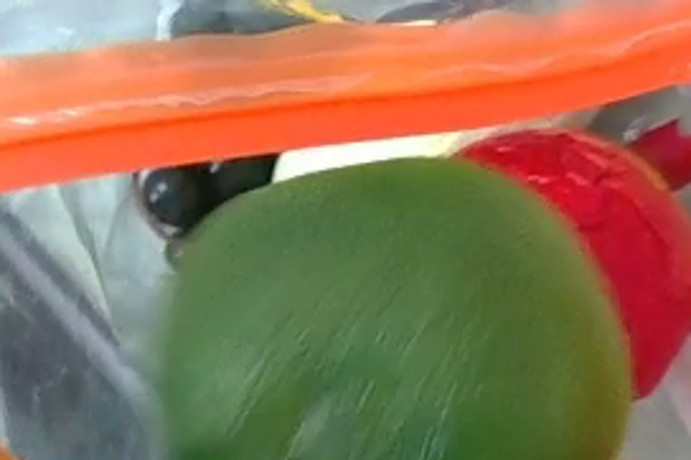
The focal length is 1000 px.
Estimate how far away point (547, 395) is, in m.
0.130
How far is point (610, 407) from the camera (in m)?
0.138
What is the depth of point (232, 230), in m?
0.140
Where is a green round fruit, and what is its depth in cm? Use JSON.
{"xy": [395, 357], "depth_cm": 12.8}
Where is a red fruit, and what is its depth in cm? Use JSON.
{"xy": [616, 199], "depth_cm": 20.0}
